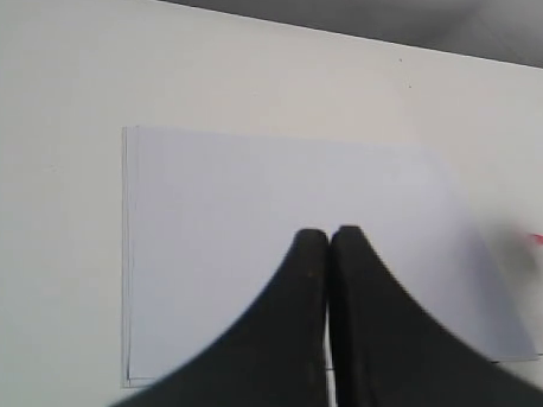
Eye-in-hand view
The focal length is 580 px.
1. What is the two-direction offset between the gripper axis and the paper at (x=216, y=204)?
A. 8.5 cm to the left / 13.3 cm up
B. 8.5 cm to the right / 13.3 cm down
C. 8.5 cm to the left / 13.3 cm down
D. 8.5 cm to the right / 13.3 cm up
C.
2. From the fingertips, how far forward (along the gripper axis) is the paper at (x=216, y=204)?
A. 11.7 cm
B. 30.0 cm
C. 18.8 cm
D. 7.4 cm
B.
